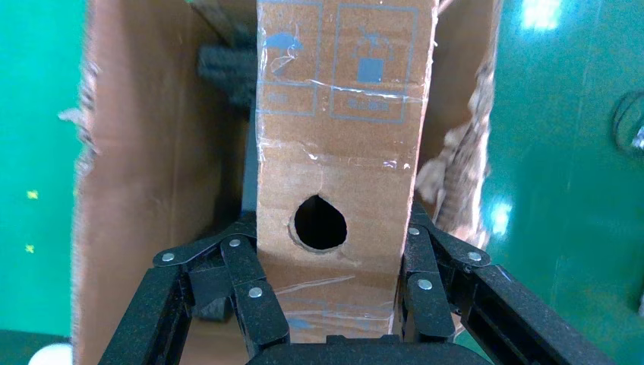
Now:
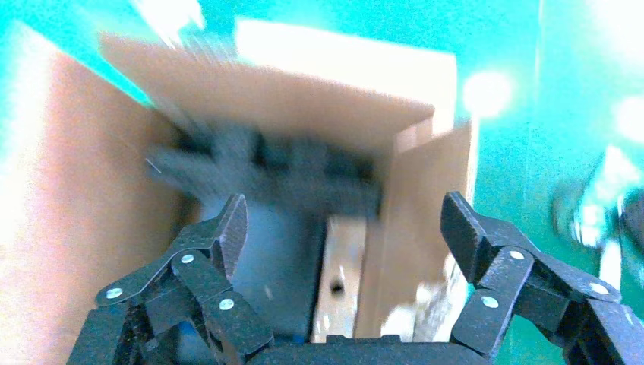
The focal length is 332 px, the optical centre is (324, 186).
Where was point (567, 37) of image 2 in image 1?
out of view
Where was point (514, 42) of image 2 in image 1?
out of view
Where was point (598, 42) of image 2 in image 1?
out of view
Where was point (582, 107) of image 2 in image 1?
out of view
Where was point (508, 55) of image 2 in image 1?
out of view
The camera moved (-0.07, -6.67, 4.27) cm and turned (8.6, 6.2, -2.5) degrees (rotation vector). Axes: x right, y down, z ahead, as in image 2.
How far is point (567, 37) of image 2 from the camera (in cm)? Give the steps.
In image 1: out of view, so can't triangulate
Depth by eye: about 42.6 cm
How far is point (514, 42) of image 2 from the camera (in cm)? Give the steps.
In image 1: out of view, so can't triangulate
Depth by eye: about 42.0 cm
